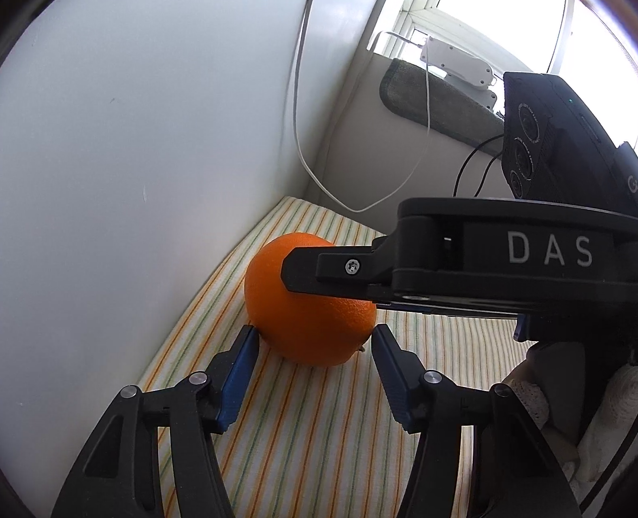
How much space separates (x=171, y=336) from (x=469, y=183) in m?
0.392

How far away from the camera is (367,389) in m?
0.133

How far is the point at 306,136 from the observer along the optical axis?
0.784 feet

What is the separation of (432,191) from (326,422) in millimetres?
332

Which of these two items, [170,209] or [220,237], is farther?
[220,237]

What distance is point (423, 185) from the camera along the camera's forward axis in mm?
332

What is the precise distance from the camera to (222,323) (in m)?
0.136

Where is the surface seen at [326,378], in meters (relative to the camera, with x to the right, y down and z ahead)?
(0.005, 0.068, 0.131)

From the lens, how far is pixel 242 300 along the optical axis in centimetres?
15.1

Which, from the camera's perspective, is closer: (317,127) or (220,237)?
(220,237)

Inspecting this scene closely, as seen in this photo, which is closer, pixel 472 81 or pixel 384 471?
pixel 384 471

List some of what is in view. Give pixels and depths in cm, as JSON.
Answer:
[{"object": "grey mat", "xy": [434, 97], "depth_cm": 26.2}, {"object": "white wall", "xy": [138, 158], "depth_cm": 5.8}, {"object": "striped cloth", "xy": [320, 434], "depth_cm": 10.6}]

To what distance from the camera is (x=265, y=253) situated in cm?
12.2

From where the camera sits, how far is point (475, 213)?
1.79 inches

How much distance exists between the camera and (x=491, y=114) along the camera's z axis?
0.251 metres

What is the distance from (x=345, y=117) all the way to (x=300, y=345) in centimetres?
32.5

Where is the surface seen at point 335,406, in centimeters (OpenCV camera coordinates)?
(1.0, 8.1, 12.0)

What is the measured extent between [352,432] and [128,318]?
0.410 feet
